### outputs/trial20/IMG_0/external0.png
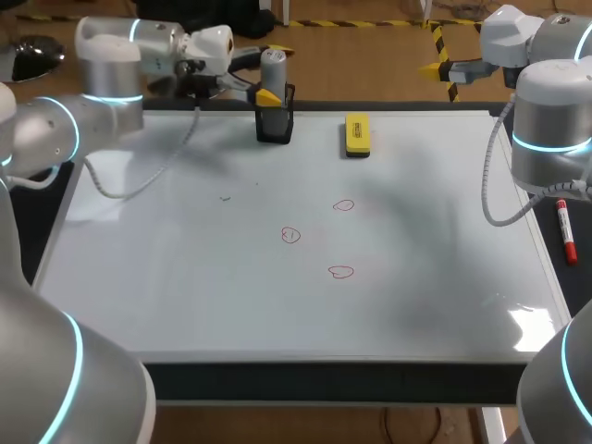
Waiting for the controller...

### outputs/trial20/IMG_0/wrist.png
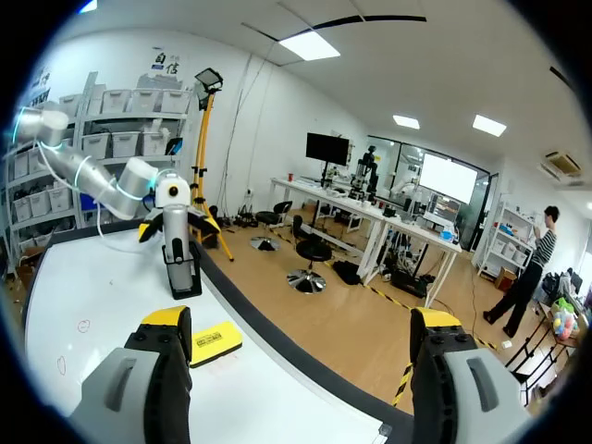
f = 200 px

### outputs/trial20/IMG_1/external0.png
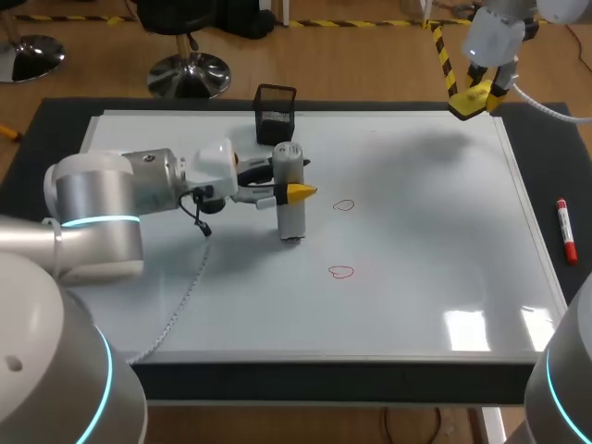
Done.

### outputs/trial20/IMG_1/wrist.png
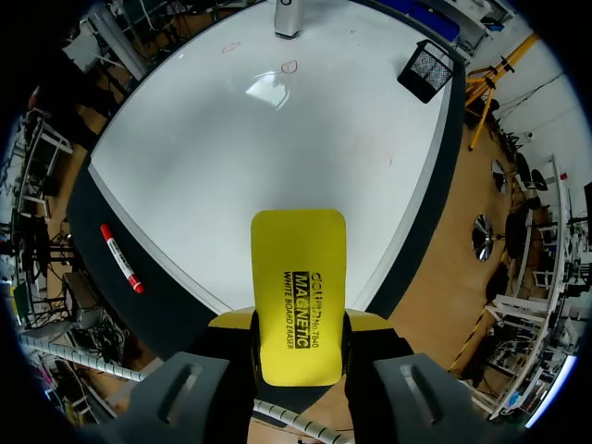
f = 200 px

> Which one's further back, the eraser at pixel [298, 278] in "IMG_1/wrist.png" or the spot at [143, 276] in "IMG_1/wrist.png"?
It would be the spot at [143, 276] in "IMG_1/wrist.png".
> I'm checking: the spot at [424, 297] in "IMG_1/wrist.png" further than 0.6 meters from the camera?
Yes.
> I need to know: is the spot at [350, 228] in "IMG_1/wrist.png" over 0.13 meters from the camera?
Yes.
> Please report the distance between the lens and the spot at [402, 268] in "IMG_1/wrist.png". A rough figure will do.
That's 0.2 meters.
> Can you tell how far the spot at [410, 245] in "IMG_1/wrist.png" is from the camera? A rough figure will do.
0.2 meters or so.
